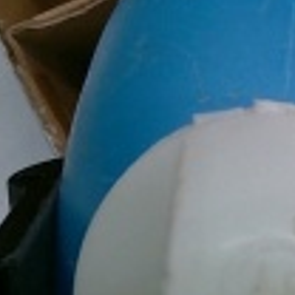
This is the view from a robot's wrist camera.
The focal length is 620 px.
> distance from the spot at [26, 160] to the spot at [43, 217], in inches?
approximately 12.0 inches
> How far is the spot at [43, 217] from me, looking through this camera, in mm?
approximately 89 millimeters
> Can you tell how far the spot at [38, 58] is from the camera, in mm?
approximately 236 millimeters
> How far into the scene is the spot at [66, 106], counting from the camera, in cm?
approximately 24.5 centimeters
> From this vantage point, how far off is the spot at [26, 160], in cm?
approximately 38.8 centimeters
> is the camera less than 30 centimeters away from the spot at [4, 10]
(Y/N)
Y
